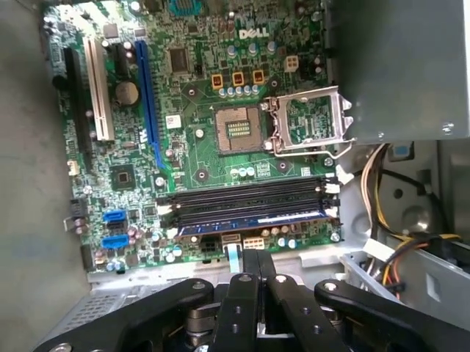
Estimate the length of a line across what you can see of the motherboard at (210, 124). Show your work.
Physical span ≈ 24.1 cm
Opposite edges: (65, 140), (338, 111)
Span in the image = sqrt((338 - 65)^2 + (140 - 111)^2) = 275 px
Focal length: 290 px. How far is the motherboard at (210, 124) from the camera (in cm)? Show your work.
Depth = focal length * physical span / span in the image = 290 * 24.1 / 275 = 25.4 cm
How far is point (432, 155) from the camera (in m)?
0.28
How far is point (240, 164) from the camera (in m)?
0.27
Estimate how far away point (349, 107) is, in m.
0.24
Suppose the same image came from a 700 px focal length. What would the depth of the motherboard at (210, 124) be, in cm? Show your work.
Depth = focal length * physical span / span in the image = 700 * 24.1 / 275 = 61.3 cm
